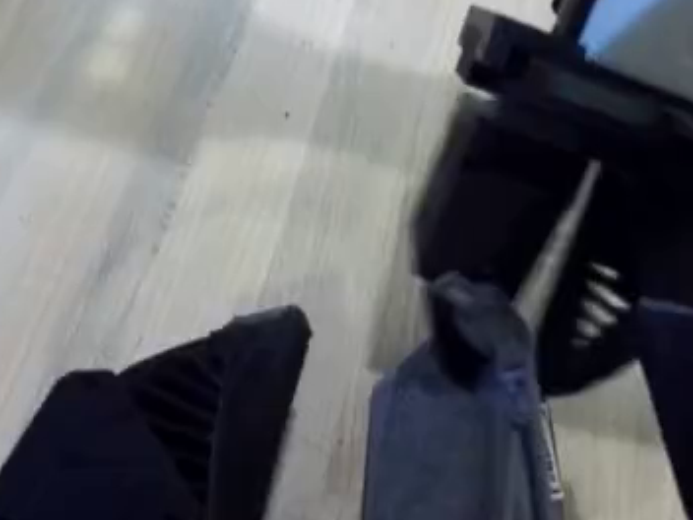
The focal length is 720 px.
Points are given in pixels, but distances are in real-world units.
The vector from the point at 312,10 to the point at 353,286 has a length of 15 cm.
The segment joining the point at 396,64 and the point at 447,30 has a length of 4 cm.
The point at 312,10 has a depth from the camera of 38 cm.
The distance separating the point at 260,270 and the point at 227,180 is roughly 5 cm.
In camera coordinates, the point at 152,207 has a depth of 33 cm.
